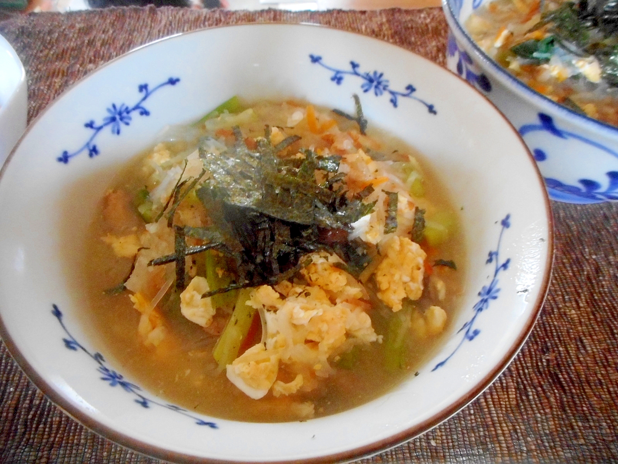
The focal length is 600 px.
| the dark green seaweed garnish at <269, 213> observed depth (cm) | 22.2 |
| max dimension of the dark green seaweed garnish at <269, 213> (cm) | 8.5 |
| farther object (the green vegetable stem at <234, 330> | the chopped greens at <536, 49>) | chopped greens |
